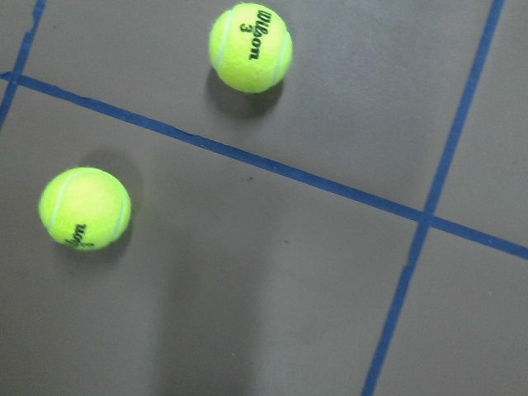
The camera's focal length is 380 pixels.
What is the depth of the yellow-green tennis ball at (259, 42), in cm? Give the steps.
True span ≈ 6.4 cm
Edges: (214, 68), (286, 27)
Span in pixels = √((286 - 214)² + (68 - 27)²) = 83 px
Distance from the camera = focal length × true span / span in pixels = 380 × 6.4 / 83 = 29.3 cm
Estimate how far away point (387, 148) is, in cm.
34.3
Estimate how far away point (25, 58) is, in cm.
36.1
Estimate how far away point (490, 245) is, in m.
0.337
